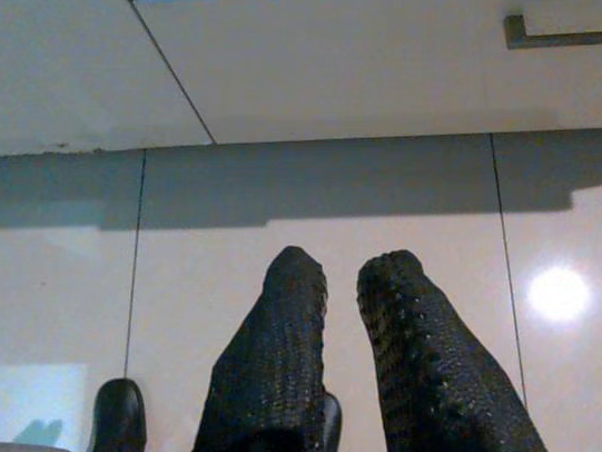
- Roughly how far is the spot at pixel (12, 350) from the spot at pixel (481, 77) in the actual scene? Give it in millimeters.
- 770 millimeters
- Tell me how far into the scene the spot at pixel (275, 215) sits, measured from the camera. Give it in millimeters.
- 712 millimeters or so.
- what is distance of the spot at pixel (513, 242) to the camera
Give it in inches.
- I'd say 26.4 inches.
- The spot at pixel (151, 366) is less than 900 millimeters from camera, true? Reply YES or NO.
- YES.
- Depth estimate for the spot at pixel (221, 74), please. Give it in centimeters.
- Around 51.9 centimeters.
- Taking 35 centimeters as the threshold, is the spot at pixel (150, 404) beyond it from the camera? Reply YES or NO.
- YES.
